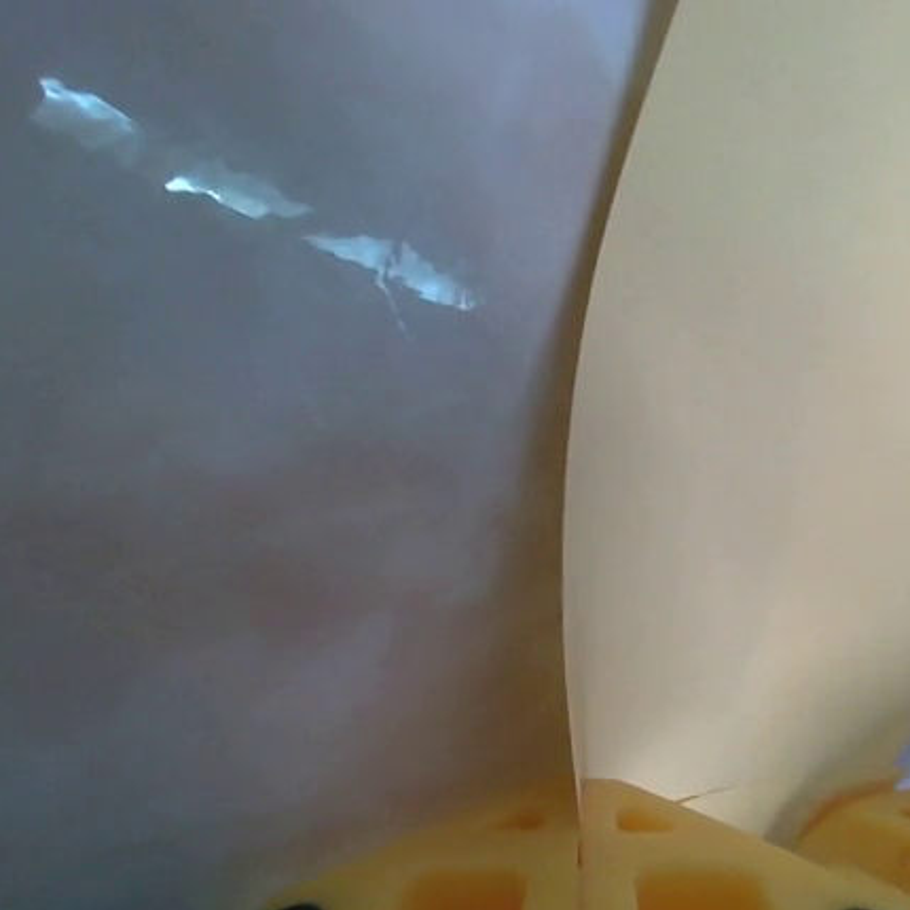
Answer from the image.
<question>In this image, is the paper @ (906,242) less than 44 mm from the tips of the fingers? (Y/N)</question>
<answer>N</answer>
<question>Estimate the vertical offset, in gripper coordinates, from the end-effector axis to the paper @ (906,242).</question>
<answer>up by 58 mm</answer>
